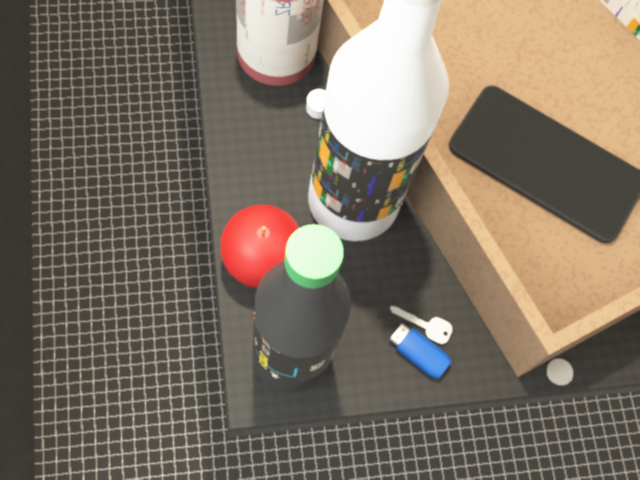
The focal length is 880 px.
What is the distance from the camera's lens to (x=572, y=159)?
0.74 metres

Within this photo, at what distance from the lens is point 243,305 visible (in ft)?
2.25

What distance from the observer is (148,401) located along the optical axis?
56.22 inches

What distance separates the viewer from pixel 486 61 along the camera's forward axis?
0.78 m

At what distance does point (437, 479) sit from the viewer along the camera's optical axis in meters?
1.42

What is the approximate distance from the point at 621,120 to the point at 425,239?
21.3cm

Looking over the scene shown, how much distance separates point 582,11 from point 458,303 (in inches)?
12.25

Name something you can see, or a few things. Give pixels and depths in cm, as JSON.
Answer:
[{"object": "key", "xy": [430, 327], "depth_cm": 68.8}, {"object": "phone", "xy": [547, 163], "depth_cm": 74.0}]

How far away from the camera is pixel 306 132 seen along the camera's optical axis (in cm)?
74.4

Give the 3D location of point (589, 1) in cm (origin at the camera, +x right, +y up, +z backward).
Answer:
(24.9, 22.1, -81.3)

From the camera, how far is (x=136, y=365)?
4.747 feet

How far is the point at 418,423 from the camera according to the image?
145.2 cm

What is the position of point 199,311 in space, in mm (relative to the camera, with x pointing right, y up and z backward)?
(-204, -121, -1488)

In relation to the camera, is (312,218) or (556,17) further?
(556,17)

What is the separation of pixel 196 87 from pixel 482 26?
932 millimetres

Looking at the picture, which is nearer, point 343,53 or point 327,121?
point 343,53

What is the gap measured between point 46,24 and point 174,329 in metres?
0.65

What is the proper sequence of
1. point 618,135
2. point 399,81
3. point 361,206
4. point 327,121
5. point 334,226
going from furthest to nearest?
point 618,135 → point 334,226 → point 361,206 → point 327,121 → point 399,81
